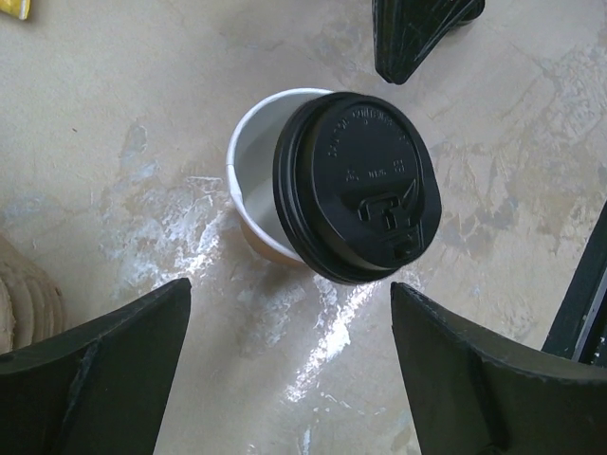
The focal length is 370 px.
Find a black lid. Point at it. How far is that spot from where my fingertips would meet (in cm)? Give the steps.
Where the fingertips would meet: at (289, 291), depth ~ 14.8 cm
Black lid: at (357, 198), depth ~ 14.5 cm
Forward = object depth - fingertip depth = 14.5 - 14.8 = -0.3 cm
Right of the fingertips ~ 2.7 cm
Down from the fingertips ~ -3.7 cm
Total distance = sqrt(forward**2 + right**2 + down**2) = sqrt((-0.3)**2 + 2.7**2 + (-3.7)**2) = 4.6 cm
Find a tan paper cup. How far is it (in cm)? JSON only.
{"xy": [272, 109], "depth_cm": 17.8}
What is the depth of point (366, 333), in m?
0.25
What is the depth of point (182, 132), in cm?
25.4
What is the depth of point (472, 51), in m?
0.34
